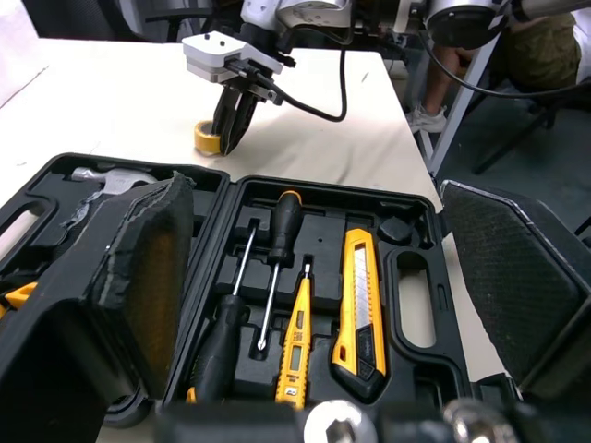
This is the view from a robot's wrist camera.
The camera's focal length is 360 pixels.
1. Give me the depth of the point at <286, 32>. [cm] No need to be exact.
Approx. 35 cm
2. How far is the point at <140, 380> to the point at <524, 257>, in cm? No need to be exact.
Approx. 8 cm
3. From the point at <36, 196>, how far is the point at <238, 127>, in cm? No need to be exact.
Approx. 20 cm
